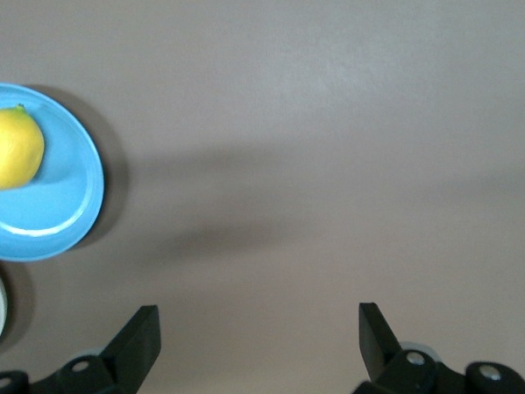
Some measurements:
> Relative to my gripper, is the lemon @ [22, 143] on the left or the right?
left
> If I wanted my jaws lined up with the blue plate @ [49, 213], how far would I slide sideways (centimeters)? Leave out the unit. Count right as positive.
-26.3
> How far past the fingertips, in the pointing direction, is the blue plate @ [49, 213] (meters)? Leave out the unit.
0.238
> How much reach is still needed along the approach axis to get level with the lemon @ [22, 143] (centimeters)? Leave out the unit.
18.9
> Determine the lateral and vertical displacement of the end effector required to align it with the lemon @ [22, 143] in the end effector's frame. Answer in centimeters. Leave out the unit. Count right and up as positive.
(-25.1, 8.1)
